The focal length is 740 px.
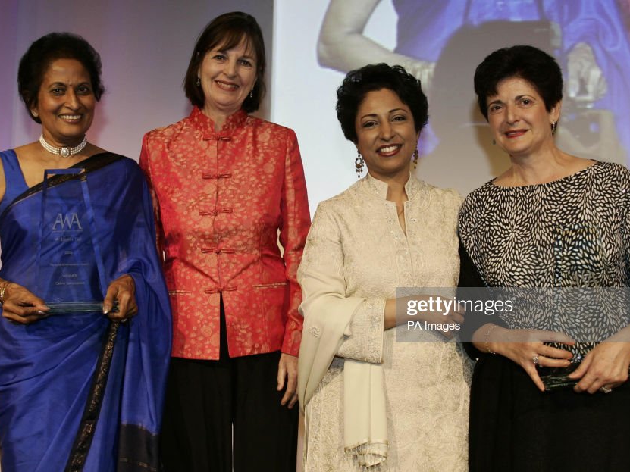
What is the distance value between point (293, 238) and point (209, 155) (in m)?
0.38

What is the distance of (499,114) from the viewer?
7.15ft

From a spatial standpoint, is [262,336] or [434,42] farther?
[434,42]

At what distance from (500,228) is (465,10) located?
139 centimetres

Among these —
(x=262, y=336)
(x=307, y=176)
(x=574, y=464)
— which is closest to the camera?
(x=574, y=464)

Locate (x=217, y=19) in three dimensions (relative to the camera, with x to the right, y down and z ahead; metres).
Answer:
(-0.32, -0.71, 2.43)

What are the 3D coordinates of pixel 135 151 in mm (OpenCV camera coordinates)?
(-786, -371, 3265)

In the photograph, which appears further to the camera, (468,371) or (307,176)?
(307,176)

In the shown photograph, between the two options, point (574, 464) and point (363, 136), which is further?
point (363, 136)

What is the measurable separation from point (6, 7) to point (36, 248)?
153 centimetres

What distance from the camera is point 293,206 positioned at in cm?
239

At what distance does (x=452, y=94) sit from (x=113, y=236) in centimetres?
159

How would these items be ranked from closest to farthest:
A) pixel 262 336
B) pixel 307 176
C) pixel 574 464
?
pixel 574 464 → pixel 262 336 → pixel 307 176

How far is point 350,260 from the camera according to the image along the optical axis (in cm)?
220

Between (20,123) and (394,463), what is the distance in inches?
89.4

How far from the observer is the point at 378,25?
315cm

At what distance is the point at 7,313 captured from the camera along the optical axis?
218 centimetres

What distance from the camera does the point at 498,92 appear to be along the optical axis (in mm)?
2180

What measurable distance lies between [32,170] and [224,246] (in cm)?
65

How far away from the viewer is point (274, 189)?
2.37m

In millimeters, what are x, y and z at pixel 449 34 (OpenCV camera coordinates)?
(570, -852, 3143)

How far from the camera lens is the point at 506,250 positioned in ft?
6.84

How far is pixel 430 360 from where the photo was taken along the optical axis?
2129mm
